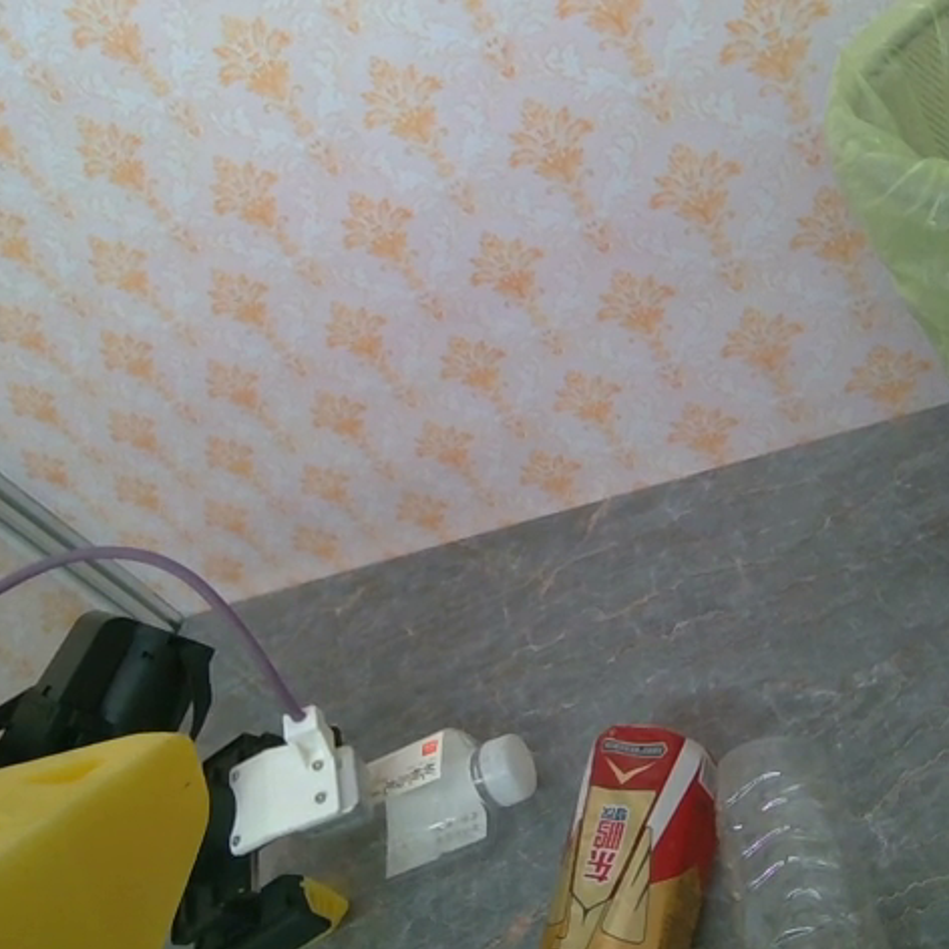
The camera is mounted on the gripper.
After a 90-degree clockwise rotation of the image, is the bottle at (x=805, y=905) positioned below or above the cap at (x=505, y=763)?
below
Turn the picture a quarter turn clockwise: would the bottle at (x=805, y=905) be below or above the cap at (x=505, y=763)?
below
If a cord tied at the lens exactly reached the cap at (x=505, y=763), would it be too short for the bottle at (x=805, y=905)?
no
